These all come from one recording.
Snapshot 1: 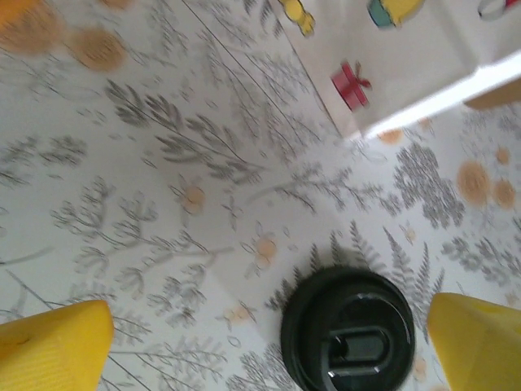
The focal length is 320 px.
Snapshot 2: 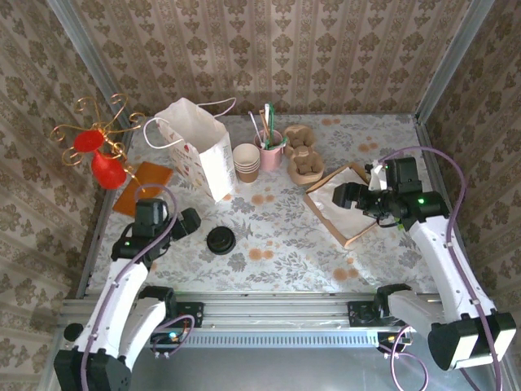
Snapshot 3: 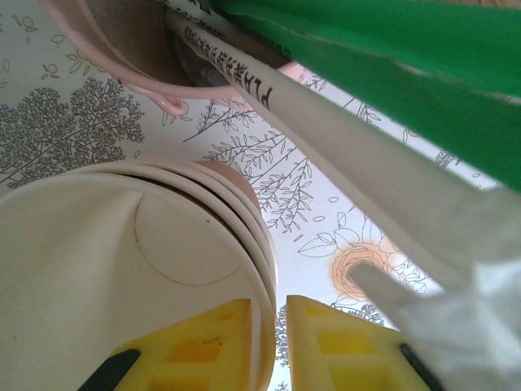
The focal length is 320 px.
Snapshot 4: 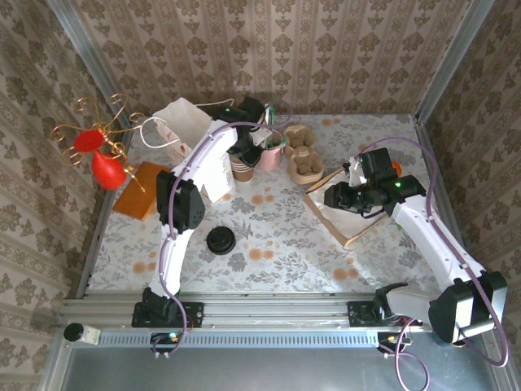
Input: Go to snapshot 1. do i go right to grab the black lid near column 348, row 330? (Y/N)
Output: Y
